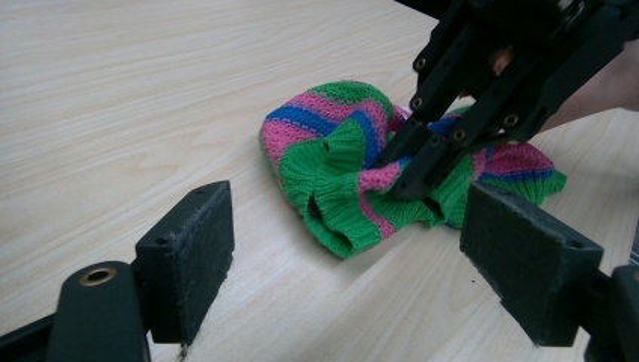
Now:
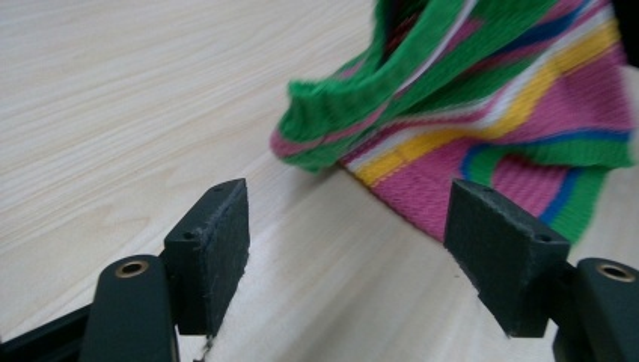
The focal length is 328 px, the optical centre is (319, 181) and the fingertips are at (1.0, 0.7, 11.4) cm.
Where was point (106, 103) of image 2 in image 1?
[143, 75]
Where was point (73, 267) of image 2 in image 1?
[112, 196]
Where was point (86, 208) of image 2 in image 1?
[124, 154]
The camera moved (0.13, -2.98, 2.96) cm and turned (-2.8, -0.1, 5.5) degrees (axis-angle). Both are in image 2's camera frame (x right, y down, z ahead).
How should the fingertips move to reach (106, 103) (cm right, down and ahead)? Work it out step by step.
In image 1: (143, 75)
Lens distortion: small
With the camera's turn undone = (143, 75) rotated by (2.8, 0.1, -5.5) degrees = (131, 75)
Disparity in y = 75 - 103 = -28 px
Pixels from centre = 75 - 181 = -106 px
Depth = (focal length * move down - pixels from centre * move ahead) / disparity = (328 * (-2.98) - (-106) * 2.96) / (-28) = (-977.44 - (-313.76)) / (-28) = -663.68 / (-28) = 23.7 cm
Right of the camera ≈ -15.6 cm
Down from the camera ≈ -5.7 cm
From the fingertips = (right, down, depth) - fingertips = (-15.6, -5.7, 23.7) - (1.0, 0.7, 11.4) = (-16.6, -6.4, 12.3) cm
If I closed now, would that point be between the fingertips? no
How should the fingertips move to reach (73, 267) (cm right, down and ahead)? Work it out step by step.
In image 1: (112, 196)
Lens distortion: small
With the camera's turn undone = (112, 196) rotated by (2.8, 0.1, -5.5) degrees = (115, 200)
Disparity in y = 200 - 267 = -67 px
Pixels from centre = 200 - 181 = 19 px
Depth = (focal length * move down - pixels from centre * move ahead) / disparity = (328 * (-2.98) - 19 * 2.96) / (-67) = (-977.44 - 56.24) / (-67) = -1033.68 / (-67) = 15.4 cm
Right of the camera ≈ -11.7 cm
Down from the camera ≈ 4.1 cm
From the fingertips = (right, down, depth) - fingertips = (-11.7, 4.1, 15.4) - (1.0, 0.7, 11.4) = (-12.7, 3.4, 4.0) cm
If I closed now, would that point be between the fingertips? no
